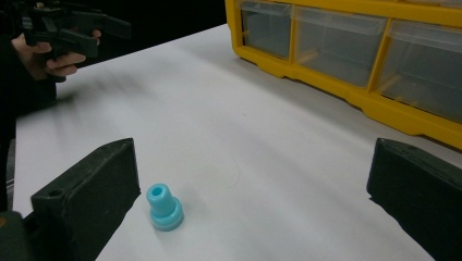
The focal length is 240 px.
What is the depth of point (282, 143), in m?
0.258
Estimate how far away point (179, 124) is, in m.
0.304
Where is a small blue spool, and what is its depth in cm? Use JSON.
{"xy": [167, 215], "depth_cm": 18.6}
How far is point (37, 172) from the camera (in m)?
0.262
